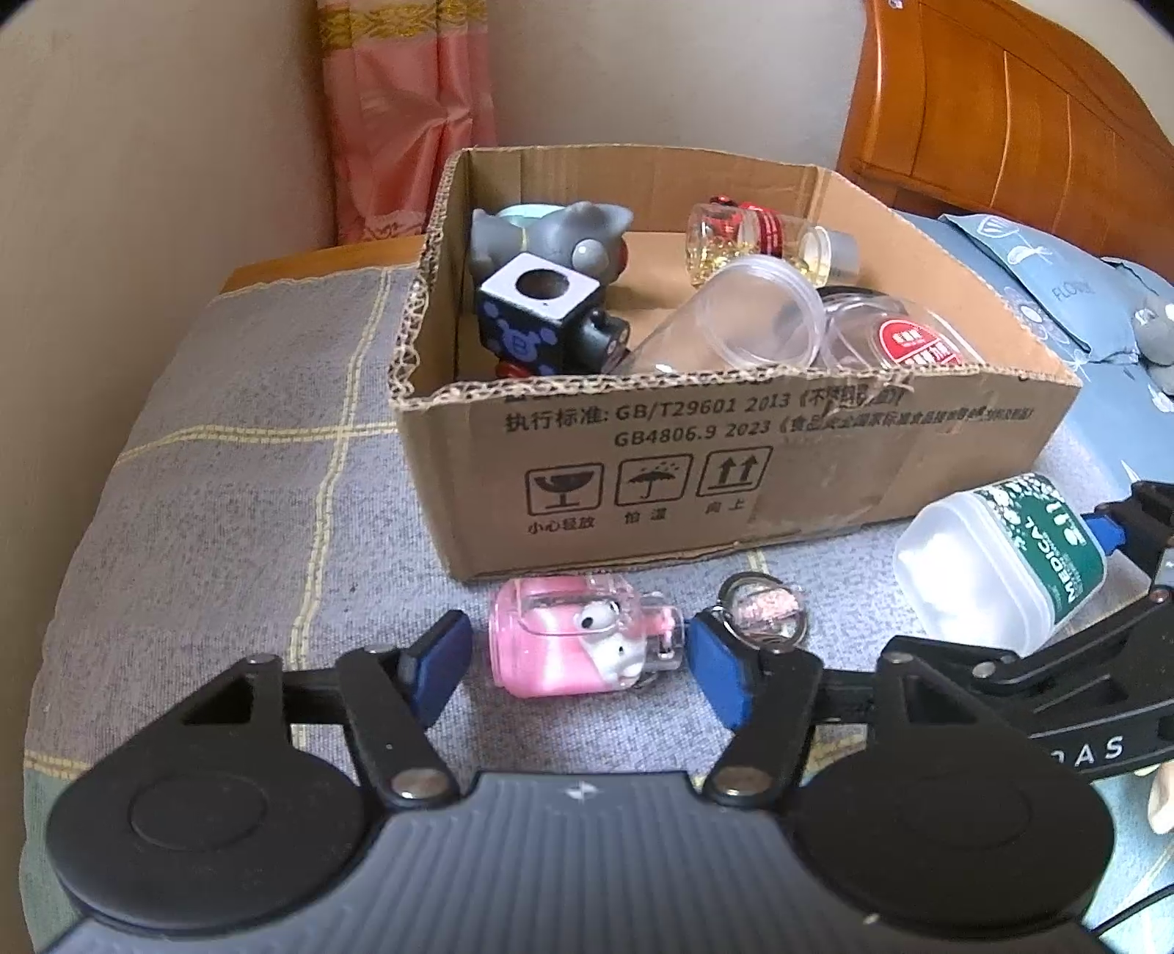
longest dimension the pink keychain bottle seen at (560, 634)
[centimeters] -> 4.9 cm or so.
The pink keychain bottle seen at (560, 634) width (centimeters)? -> Around 3.0 cm, I'd say.
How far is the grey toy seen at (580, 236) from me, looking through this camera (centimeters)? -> Approximately 21.4 cm.
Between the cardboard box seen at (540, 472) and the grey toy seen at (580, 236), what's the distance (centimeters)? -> approx 13.0 cm
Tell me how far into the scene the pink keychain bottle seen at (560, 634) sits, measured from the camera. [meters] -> 0.131 m.
